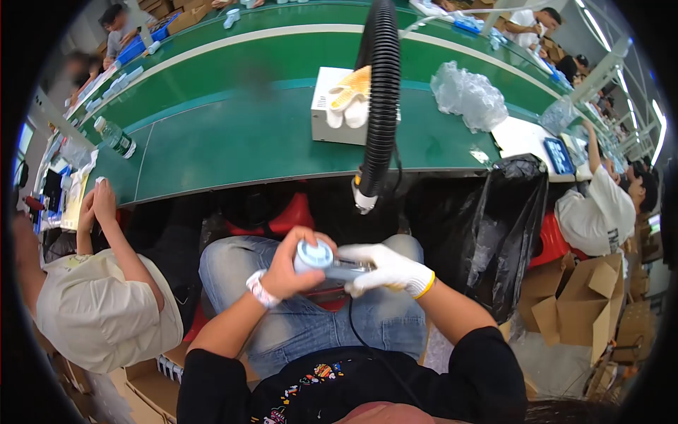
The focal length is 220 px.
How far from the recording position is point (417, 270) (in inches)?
14.71

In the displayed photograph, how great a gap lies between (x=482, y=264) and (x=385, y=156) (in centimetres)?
73.8

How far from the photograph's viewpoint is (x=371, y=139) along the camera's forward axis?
0.193m

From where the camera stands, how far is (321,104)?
1.115 feet

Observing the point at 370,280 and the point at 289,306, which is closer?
the point at 370,280

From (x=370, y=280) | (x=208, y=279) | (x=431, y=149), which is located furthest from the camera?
(x=431, y=149)

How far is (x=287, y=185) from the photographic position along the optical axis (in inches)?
24.48

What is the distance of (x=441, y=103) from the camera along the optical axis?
50.1cm

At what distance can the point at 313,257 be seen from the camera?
0.319 meters

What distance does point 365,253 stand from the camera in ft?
1.280

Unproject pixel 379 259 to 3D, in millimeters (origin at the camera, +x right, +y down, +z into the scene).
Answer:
(60, 81, 382)

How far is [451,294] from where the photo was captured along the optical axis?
0.352m

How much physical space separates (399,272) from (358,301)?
0.195 m

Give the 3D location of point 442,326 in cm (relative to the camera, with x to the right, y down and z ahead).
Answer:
(19.6, 22.8, 36.8)

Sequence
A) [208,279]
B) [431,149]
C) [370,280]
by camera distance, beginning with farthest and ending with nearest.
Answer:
[431,149] > [208,279] > [370,280]

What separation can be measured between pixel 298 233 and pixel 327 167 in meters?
0.167

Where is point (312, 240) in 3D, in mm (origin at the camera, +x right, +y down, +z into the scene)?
(-53, 40, 331)

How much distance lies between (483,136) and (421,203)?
1.533 ft

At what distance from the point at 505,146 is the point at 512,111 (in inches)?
22.33

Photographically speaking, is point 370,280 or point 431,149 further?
point 431,149

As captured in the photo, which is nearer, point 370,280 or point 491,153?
point 370,280

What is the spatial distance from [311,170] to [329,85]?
17.2cm

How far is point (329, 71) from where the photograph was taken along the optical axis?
357 mm
